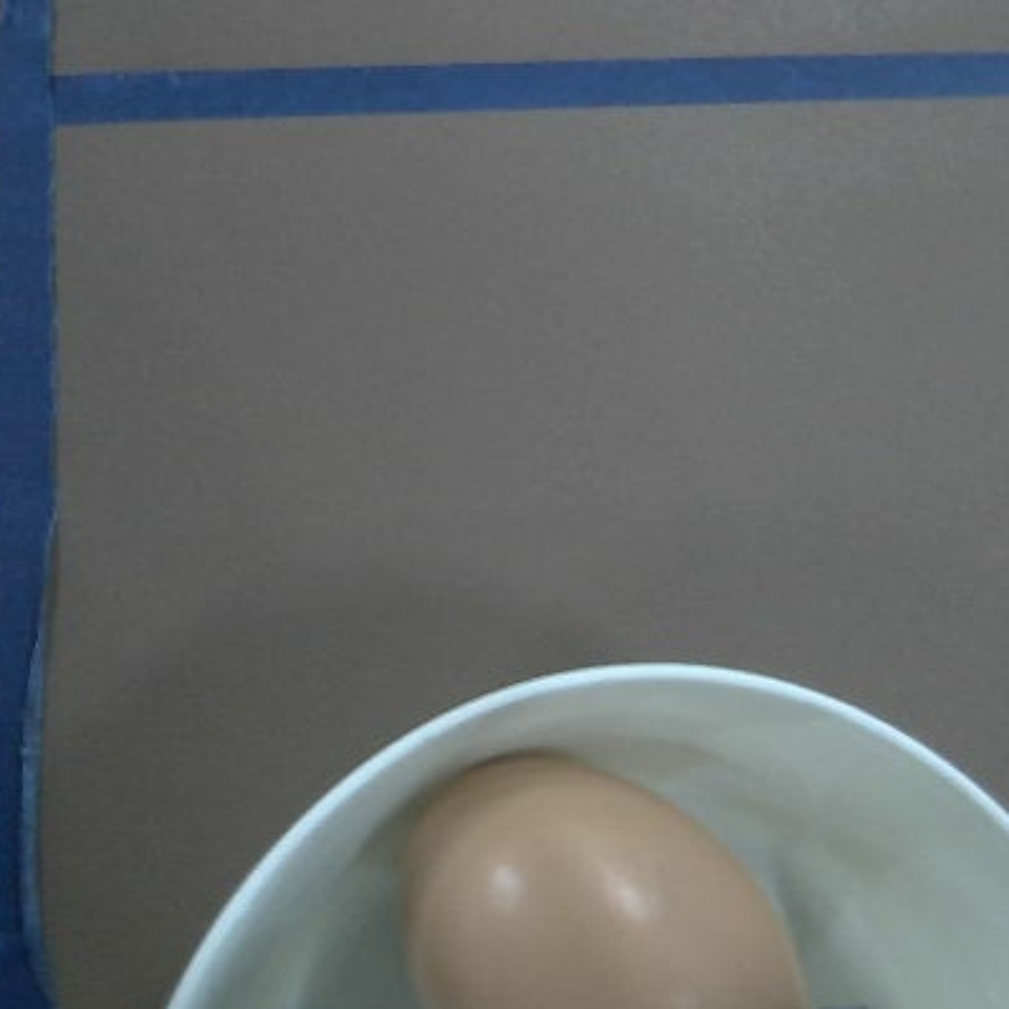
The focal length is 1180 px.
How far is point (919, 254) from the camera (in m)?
0.223
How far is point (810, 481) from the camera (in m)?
0.207
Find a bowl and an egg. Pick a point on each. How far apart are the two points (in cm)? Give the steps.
Bowl: at (992, 833), depth ≈ 15.6 cm
Egg: at (605, 896), depth ≈ 14.5 cm
Gap in the image plane ≈ 5.3 cm
Depth gap = 15.6 − 14.5 = 1.1 cm
Straight-line distance = √(gap in the image plane² + depth gap²) = √(5.3² + 1.1²) = 5.4 cm
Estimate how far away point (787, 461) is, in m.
0.207
